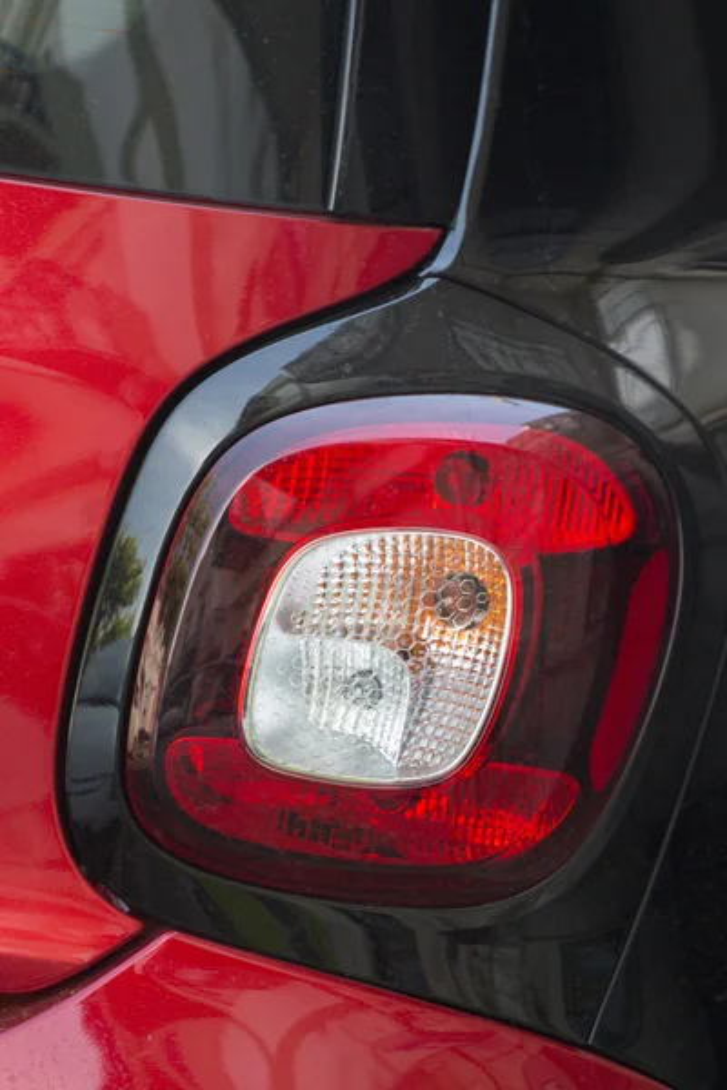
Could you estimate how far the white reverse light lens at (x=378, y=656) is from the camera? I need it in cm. 89.3
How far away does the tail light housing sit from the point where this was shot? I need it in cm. 89.3
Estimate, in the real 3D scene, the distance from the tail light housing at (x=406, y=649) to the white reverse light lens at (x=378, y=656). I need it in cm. 1.2
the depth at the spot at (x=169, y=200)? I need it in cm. 89.3
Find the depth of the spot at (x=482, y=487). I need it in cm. 89.3
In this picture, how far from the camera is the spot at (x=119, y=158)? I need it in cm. 89.3
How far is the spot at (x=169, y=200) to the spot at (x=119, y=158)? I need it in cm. 2.7
